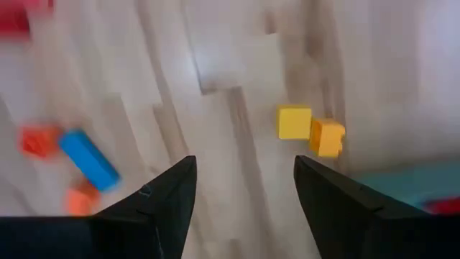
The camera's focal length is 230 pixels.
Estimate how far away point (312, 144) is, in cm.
24.2
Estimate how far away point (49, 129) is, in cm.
26.0
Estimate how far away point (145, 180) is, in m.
0.28
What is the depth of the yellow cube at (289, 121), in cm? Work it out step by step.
Actual size: about 3.2 cm
Endpoints: (277, 121), (310, 121)
Size in the image = 310 - 277 = 33 px
Distance = focal length * actual size / size in the image = 230 * 3.2 / 33 = 22.3 cm
